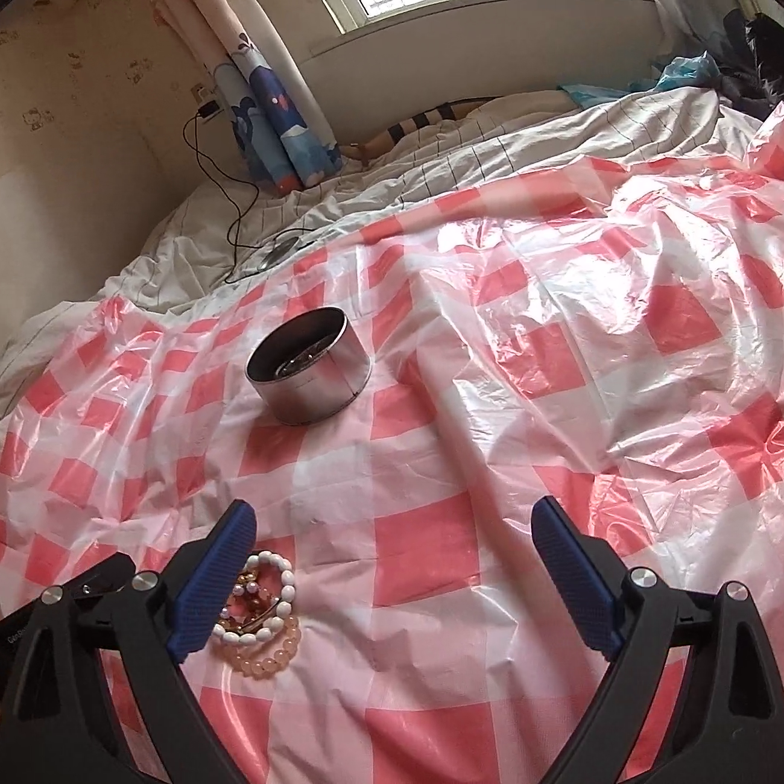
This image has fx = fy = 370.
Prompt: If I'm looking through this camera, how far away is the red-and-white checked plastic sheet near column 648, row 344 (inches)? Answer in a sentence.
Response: The depth of the red-and-white checked plastic sheet near column 648, row 344 is 7.6 in.

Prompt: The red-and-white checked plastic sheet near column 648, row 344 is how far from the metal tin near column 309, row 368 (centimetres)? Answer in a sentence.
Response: The red-and-white checked plastic sheet near column 648, row 344 lies at a distance from the metal tin near column 309, row 368 of about 23.2 cm.

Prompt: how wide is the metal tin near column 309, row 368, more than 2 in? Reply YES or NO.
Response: YES.

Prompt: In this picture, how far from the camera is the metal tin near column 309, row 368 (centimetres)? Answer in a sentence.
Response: In camera coordinates, the metal tin near column 309, row 368 has a depth of 26.3 cm.

